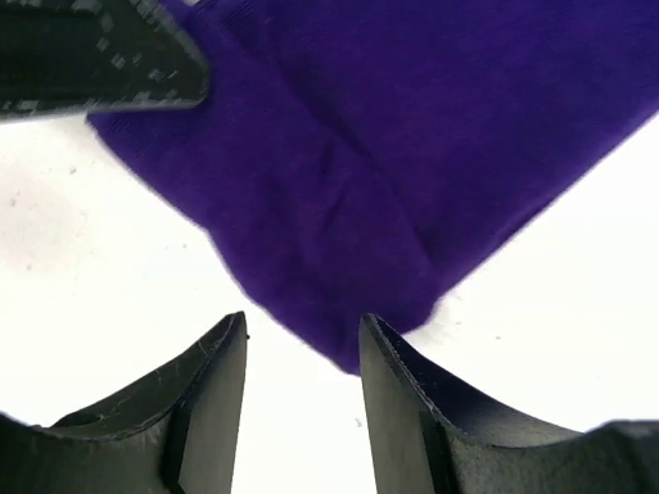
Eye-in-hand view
Of the pair the surface at (144, 64) and the surface at (546, 191), the one farther out is the surface at (546, 191).
Of the pair the towel at (400, 143) and the surface at (271, 366), the one farther out is the surface at (271, 366).
Of the pair the surface at (577, 77) and the surface at (16, 150), the one farther out is the surface at (16, 150).
The depth at the surface at (415, 34) is 19 cm.
Seen from the camera, the surface at (185, 143) lies at a depth of 18 cm.
The vector from the surface at (415, 34) to the surface at (271, 366) has a length of 15 cm.
